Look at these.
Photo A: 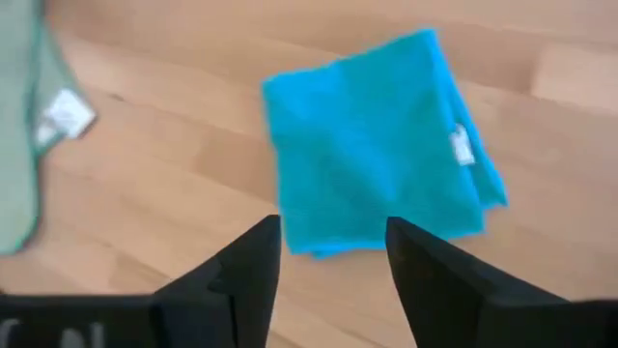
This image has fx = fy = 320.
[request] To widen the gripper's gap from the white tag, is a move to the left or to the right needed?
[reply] Right.
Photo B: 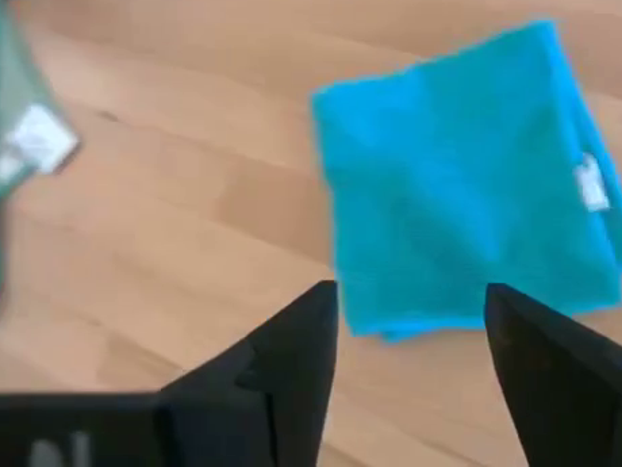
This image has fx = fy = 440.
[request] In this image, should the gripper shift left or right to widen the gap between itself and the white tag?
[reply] Right.
